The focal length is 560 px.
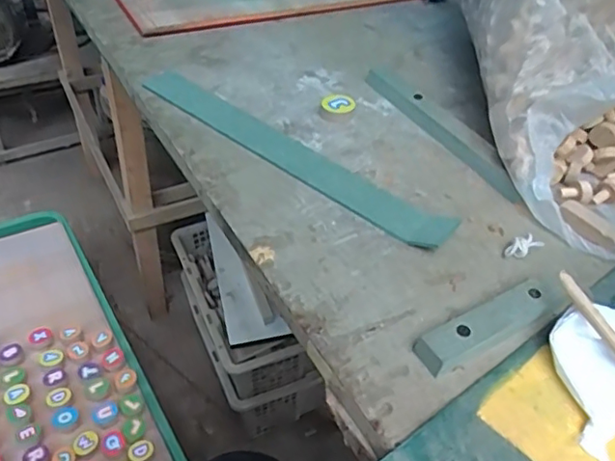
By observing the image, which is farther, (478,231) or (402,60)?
(402,60)

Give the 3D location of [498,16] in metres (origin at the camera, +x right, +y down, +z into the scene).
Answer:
(0.156, -0.174, 0.460)

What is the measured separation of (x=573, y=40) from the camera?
0.43m

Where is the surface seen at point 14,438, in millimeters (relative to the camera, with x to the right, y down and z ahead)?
(-368, 262, 710)

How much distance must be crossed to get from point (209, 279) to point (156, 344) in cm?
29.5

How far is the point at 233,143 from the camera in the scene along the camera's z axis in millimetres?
450

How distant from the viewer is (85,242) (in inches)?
55.04

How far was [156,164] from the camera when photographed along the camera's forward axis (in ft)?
3.60

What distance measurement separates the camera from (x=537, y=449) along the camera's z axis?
288mm

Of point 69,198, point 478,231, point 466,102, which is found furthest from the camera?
point 69,198

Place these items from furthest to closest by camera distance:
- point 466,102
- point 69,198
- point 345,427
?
point 69,198 > point 466,102 > point 345,427

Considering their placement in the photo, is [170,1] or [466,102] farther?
[170,1]

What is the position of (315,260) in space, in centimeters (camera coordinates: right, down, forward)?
(0.5, 2.0, 37.0)

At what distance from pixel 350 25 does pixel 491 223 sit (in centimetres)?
32.0

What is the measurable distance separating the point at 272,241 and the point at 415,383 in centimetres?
13.2

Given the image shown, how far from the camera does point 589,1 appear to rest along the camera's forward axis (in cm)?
43.6

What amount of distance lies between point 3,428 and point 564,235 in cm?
70.1

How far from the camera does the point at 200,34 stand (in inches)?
22.73

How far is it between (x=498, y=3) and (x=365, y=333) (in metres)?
0.31

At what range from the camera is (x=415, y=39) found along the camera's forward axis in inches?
24.14

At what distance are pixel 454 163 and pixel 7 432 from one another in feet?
2.11

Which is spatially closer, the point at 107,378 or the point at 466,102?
the point at 466,102

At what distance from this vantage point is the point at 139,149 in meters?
0.94
